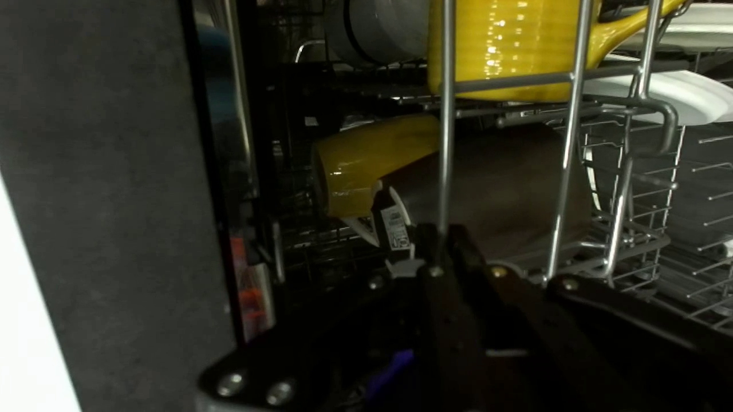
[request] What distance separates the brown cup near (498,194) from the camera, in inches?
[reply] Estimated at 8.9 inches.
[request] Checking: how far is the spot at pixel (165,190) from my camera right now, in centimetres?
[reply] Close to 9.5 centimetres.
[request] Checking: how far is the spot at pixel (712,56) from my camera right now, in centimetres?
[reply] Roughly 48.3 centimetres from the viewpoint.
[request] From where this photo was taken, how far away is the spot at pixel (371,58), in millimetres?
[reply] 365 millimetres or so.
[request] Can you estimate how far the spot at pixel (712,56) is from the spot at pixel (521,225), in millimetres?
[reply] ~446 millimetres
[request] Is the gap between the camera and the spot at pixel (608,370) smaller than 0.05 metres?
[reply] no
